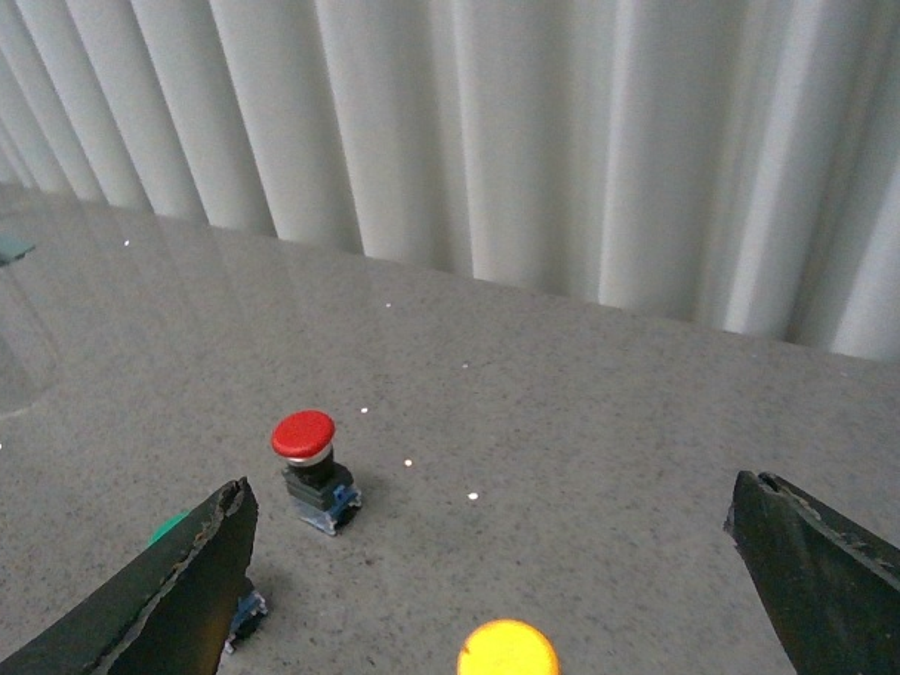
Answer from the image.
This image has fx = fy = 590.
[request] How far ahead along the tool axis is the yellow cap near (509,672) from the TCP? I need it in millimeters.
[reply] Close to 58 millimeters.
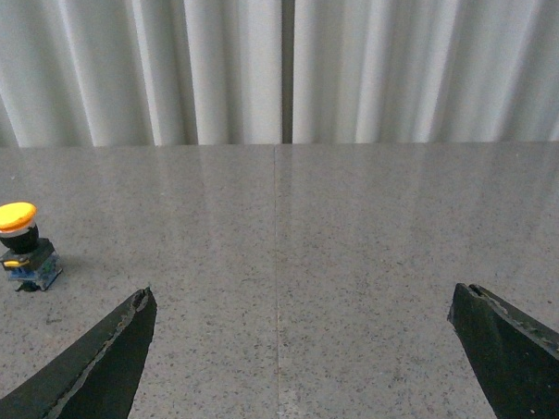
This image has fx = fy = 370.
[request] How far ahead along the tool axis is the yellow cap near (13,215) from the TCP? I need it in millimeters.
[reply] Close to 186 millimeters.
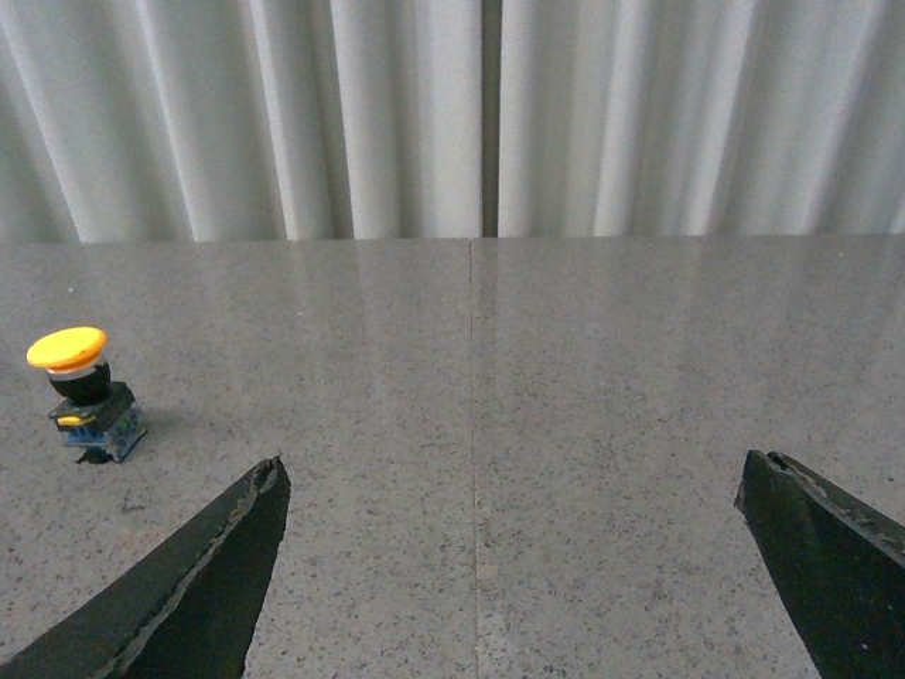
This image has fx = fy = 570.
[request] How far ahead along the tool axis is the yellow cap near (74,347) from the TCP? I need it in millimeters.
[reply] Close to 187 millimeters.
